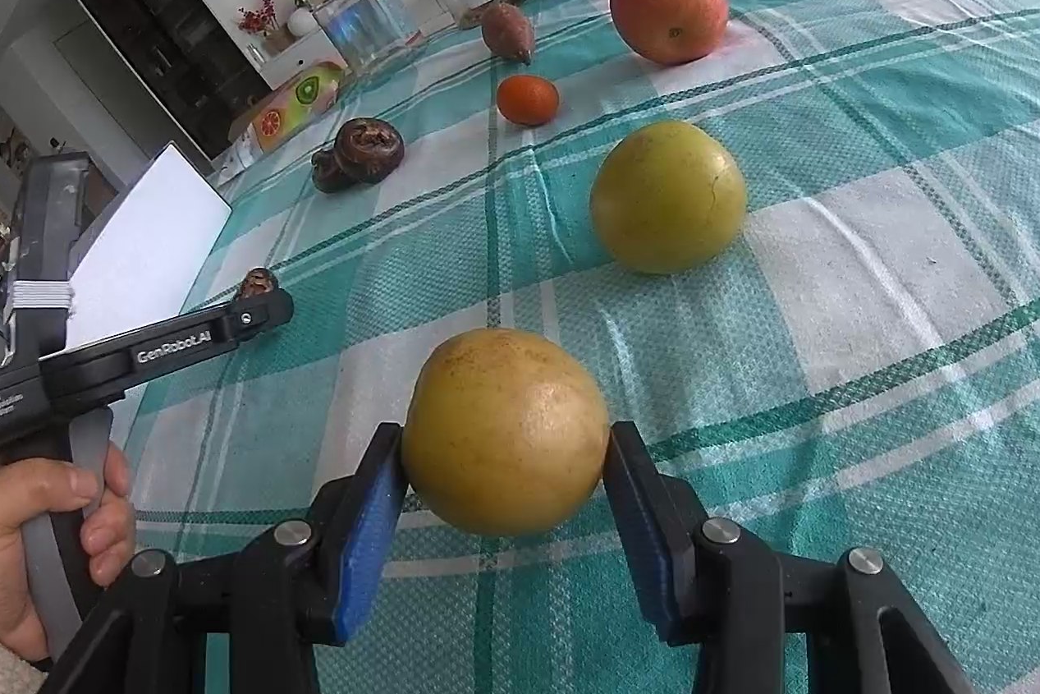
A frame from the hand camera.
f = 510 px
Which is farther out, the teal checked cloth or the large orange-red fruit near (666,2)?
Farther: the large orange-red fruit

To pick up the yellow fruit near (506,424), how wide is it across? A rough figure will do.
It measures about 0.04 m.

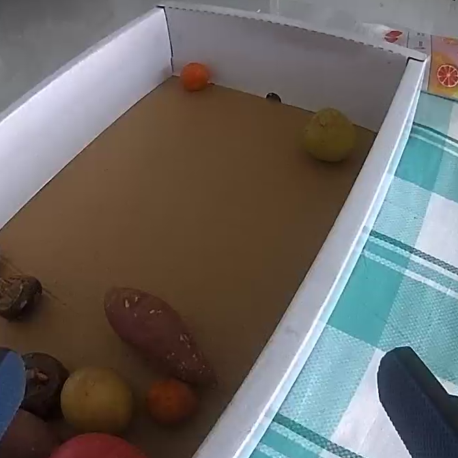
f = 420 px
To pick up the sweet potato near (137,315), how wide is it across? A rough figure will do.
It measures about 0.04 m.

